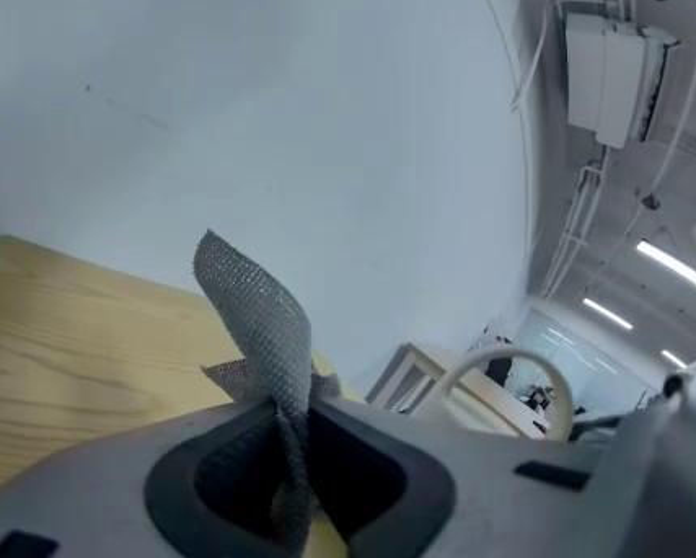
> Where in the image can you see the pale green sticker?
I don't see a pale green sticker.
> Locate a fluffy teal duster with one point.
I don't see a fluffy teal duster.
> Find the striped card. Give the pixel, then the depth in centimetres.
I don't see the striped card anywhere in the frame.
